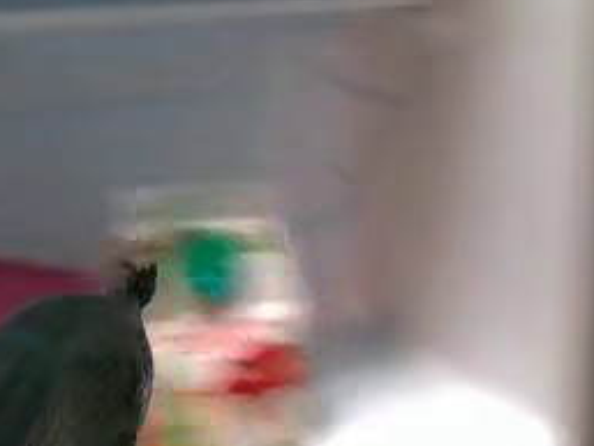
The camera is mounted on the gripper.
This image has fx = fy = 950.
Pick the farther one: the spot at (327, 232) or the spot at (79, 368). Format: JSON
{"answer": "spot at (327, 232)"}
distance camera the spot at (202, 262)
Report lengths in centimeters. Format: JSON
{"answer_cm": 38.6}
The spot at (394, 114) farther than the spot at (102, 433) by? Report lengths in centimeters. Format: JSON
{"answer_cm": 40.5}
